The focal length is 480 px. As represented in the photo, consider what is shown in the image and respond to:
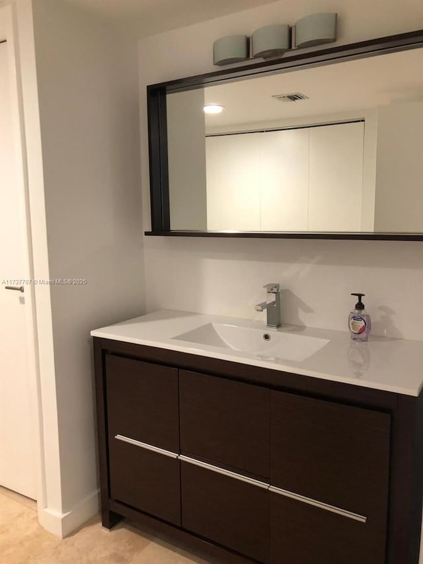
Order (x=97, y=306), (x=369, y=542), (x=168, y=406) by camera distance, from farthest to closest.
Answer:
(x=97, y=306), (x=168, y=406), (x=369, y=542)

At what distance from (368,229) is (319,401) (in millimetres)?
676

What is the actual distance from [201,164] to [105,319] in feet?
2.73

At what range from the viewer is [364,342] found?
178 centimetres

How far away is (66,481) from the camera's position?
2078 millimetres

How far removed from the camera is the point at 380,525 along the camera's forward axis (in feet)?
4.66

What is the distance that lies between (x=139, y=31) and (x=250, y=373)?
162 cm

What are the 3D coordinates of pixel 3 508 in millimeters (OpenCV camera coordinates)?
(-974, 1062, 2268)

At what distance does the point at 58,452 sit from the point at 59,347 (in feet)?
1.48

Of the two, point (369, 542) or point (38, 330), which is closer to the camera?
point (369, 542)

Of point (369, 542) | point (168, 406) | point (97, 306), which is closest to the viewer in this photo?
point (369, 542)

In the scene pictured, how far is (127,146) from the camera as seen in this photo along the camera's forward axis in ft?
7.51

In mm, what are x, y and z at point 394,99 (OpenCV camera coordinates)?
(644, -642, 1704)

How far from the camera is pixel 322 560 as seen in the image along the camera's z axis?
154 centimetres

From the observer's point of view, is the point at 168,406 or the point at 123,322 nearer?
the point at 168,406

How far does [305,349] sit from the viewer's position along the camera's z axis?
1889 millimetres

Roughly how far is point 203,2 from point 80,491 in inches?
83.5

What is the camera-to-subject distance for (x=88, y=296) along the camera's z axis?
7.01 ft

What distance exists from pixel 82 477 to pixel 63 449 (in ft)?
0.62

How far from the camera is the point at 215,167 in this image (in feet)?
6.87

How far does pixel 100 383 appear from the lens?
2.04m

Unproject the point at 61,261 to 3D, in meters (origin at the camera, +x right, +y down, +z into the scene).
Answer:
(-0.62, -0.08, 1.99)
